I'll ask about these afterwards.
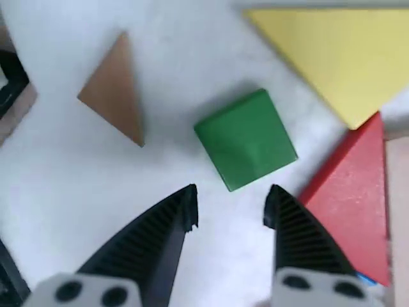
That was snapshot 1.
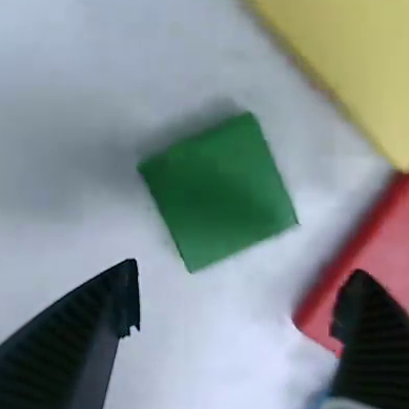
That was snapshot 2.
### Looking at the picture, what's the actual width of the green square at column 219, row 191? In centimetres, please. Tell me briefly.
Somewhere near 3.5 cm.

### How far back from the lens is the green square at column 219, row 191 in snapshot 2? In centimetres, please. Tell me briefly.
Depth: 13.4 cm.

